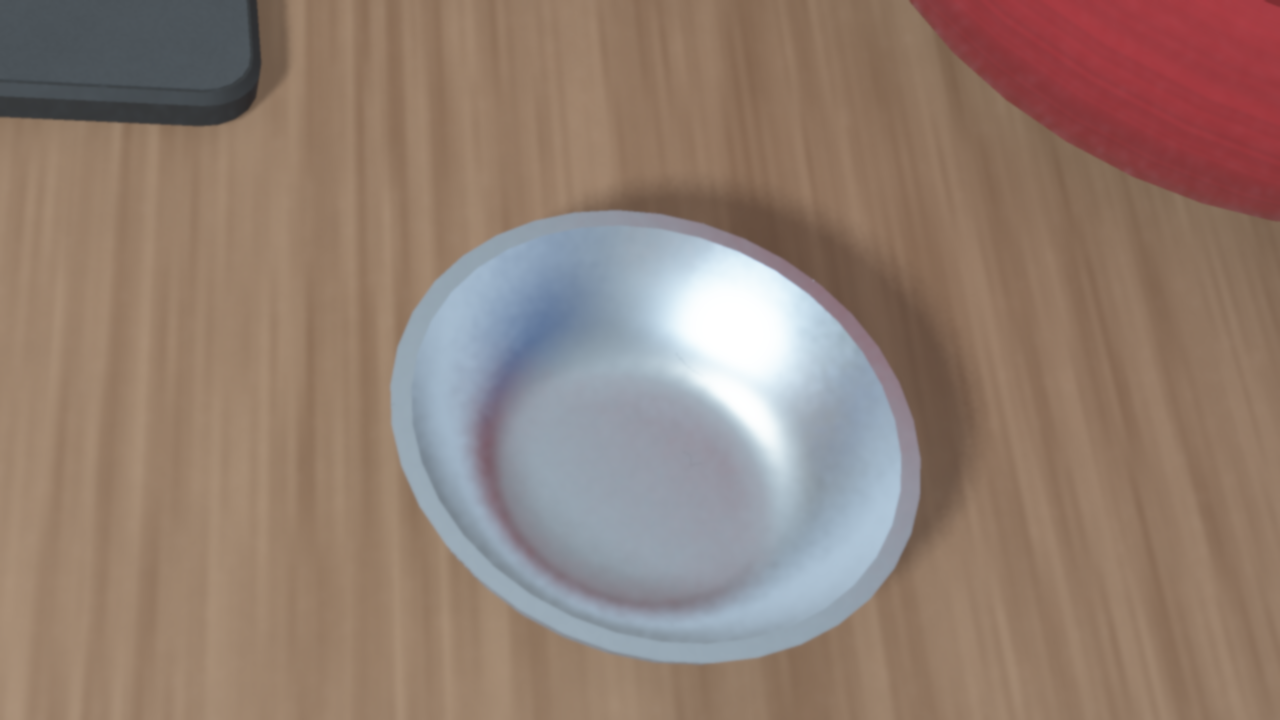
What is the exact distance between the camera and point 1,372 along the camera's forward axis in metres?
0.356

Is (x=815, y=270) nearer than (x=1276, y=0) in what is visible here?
Yes

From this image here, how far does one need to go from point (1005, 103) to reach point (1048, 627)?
0.110m

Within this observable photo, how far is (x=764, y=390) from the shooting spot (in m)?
0.378

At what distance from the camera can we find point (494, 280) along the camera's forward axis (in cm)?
36.5

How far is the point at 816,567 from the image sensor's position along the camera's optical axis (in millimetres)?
357

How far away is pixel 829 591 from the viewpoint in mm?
348

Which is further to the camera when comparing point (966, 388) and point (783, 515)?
point (966, 388)

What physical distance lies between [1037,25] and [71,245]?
15.1cm

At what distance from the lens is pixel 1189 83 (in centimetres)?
35.8

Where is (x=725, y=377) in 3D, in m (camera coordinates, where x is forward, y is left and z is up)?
(0.379, -0.013, -0.003)

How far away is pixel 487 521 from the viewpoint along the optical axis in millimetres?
353

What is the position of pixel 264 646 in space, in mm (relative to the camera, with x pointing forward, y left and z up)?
(339, 53, -40)

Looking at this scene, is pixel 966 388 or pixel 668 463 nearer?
pixel 668 463

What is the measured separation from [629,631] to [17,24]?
0.140 metres

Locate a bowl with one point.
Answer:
[655, 437]

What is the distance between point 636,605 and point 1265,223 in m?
0.154

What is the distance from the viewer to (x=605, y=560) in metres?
0.356
